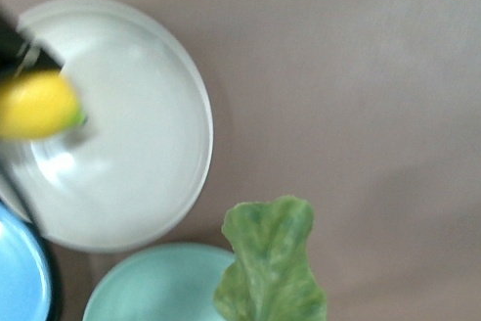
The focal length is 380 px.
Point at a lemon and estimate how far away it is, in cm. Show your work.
Pixel: (32, 105)
Edge pixels: (11, 77), (34, 138)
Size in pixels = √((34 - 11)² + (138 - 77)²) = 65 px
True size ≈ 4.3 cm
Distance = focal length × true size / size in pixels = 380 × 4.3 / 65 = 25.1 cm
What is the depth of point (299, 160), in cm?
33.1
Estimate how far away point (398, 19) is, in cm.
30.7
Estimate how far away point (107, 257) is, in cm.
35.3
